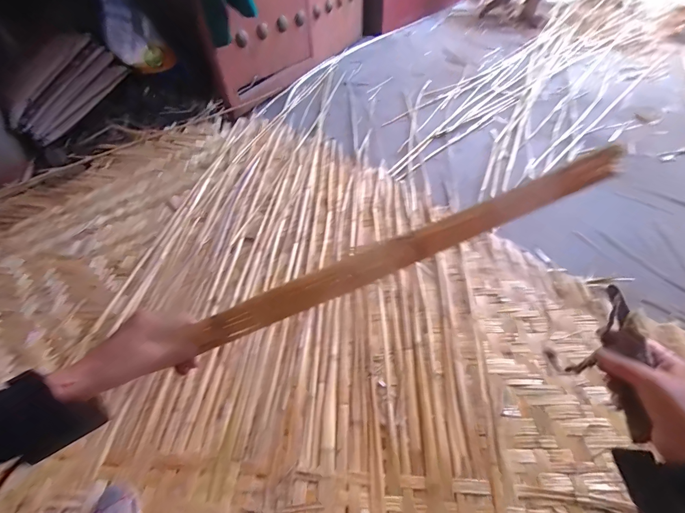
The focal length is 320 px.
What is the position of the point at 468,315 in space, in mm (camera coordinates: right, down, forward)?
(298, 140, 765)

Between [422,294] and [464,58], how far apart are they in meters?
1.56

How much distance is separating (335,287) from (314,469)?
16.18 inches

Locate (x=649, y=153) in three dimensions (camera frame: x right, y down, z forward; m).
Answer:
(1.114, -0.373, 1.172)

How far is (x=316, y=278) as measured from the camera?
0.35m

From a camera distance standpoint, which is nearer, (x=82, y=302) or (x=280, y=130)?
(x=82, y=302)

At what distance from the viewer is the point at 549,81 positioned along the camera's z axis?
4.998 ft

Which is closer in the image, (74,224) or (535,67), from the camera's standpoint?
(74,224)

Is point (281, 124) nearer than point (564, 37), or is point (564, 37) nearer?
point (281, 124)

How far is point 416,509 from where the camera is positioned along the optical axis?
542mm

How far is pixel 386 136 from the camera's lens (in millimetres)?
1255

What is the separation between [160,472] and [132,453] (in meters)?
0.07

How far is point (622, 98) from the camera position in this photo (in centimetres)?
141.7

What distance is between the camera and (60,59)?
1.07 meters

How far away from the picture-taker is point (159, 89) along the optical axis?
1.32 meters

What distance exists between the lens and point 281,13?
4.616 ft

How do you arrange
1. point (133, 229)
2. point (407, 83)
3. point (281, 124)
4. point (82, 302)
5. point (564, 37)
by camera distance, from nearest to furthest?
point (82, 302), point (133, 229), point (281, 124), point (407, 83), point (564, 37)

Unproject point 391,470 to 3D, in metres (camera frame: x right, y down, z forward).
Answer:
(0.088, 0.383, 0.576)

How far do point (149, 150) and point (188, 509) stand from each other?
1168mm

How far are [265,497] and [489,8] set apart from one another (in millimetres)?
2915

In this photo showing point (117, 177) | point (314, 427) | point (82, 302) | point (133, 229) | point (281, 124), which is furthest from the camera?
point (281, 124)

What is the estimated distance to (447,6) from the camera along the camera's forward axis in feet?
7.34

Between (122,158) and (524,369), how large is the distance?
1.45m
